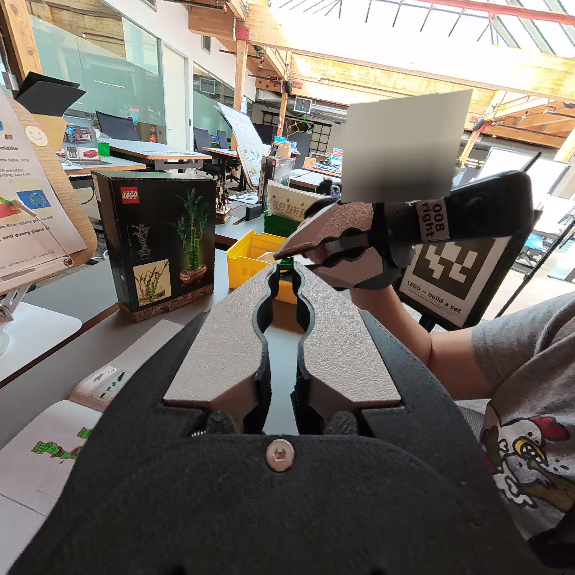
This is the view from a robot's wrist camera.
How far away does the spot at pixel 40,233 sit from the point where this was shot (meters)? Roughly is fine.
roughly 0.34 m

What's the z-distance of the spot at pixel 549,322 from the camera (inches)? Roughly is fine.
roughly 11 in

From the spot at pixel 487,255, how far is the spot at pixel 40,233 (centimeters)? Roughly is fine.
roughly 80 cm

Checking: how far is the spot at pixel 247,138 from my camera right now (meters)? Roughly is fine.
roughly 1.36 m

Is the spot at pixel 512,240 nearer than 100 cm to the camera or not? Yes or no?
yes

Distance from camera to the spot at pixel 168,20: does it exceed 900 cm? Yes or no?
no

